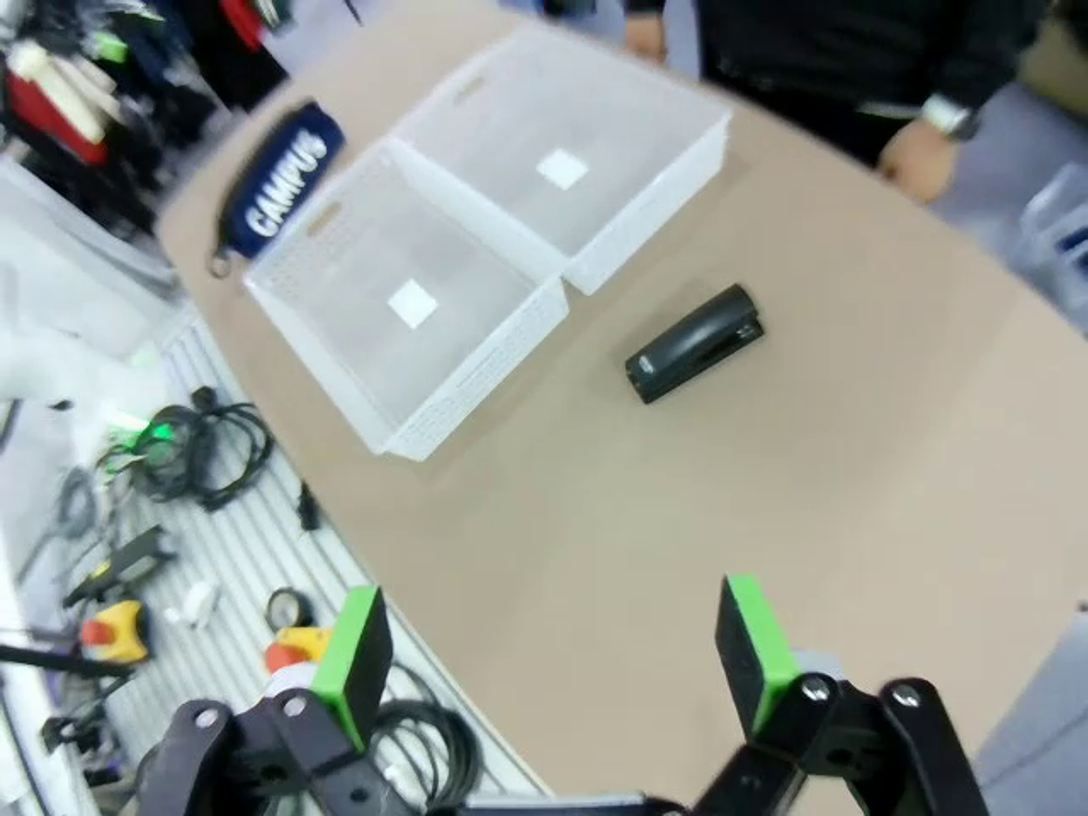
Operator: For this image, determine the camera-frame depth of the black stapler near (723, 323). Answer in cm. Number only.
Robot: 45.5
